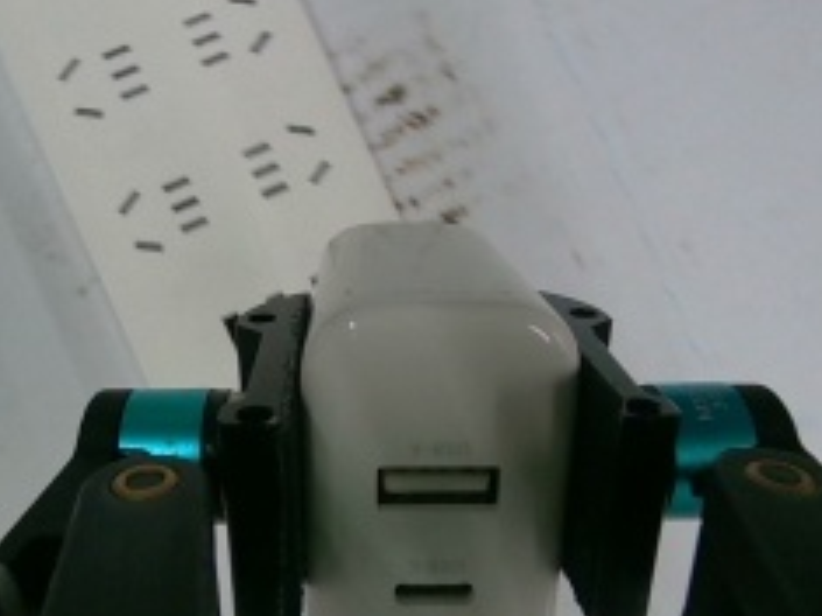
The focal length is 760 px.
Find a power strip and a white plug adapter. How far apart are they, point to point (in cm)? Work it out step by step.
Power strip: pixel (211, 162), depth ≈ 22.0 cm
White plug adapter: pixel (438, 358), depth ≈ 8.4 cm
Gap across the image ≈ 7.5 cm
Depth gap = 22.0 − 8.4 = 13.6 cm
Straight-line distance = √(gap across the image² + depth gap²) = √(7.5² + 13.6²) = 15.5 cm
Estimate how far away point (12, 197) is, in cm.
24.2
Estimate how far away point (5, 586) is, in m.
0.07
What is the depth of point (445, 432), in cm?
8.6
